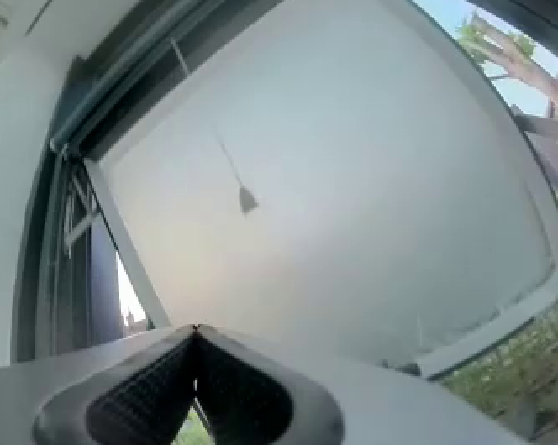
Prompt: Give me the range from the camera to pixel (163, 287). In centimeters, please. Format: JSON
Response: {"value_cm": 52.7}

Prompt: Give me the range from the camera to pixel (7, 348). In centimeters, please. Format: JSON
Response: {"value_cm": 24.4}

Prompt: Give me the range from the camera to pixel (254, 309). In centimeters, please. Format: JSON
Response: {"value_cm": 49.0}

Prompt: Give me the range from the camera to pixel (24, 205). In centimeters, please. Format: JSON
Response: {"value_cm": 37.6}

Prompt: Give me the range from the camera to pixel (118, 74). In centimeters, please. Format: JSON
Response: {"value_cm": 41.0}

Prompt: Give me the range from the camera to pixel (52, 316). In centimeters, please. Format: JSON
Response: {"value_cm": 29.6}

